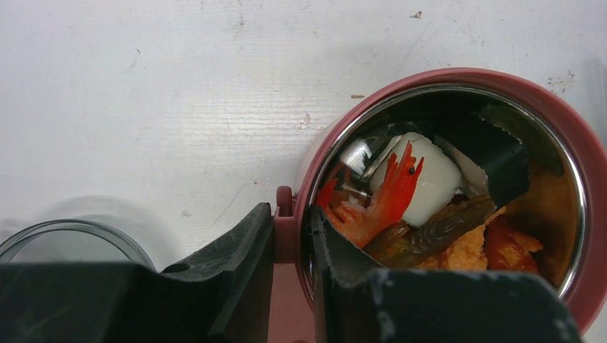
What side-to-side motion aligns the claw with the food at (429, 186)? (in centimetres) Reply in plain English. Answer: To line the gripper up with the food at (429, 186), it needs to move 6.9 cm right.
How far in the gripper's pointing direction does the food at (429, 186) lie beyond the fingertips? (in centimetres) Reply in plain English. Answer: The gripper's remaining advance to be level with the food at (429, 186) is 1.4 cm.
